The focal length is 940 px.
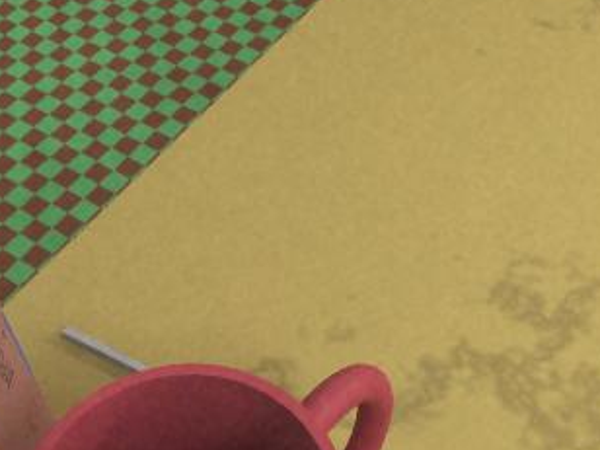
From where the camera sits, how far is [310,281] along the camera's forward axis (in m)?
0.364

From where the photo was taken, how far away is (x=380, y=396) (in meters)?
0.247

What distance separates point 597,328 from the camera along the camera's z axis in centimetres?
34.8

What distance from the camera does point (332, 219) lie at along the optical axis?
38.3 centimetres

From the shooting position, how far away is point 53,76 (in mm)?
1341

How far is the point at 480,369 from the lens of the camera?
0.338 meters
